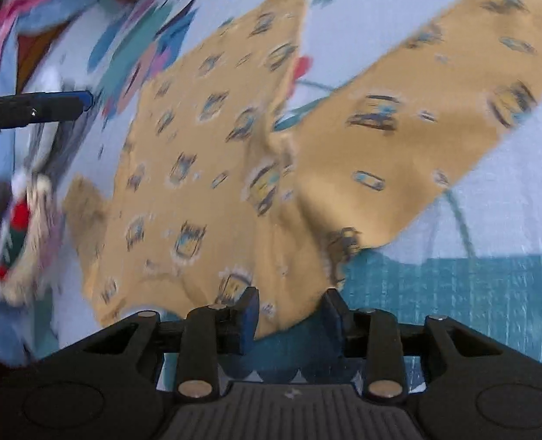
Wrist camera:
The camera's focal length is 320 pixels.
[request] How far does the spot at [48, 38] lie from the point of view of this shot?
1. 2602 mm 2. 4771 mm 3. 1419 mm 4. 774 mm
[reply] 4
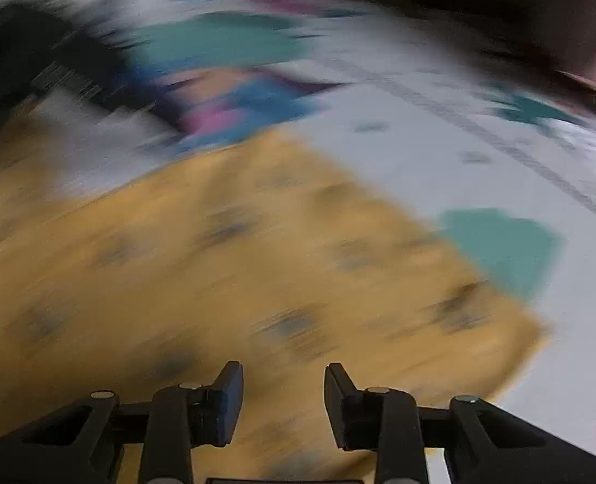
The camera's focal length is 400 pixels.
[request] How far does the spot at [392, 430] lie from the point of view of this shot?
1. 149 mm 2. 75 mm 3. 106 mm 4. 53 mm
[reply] 2
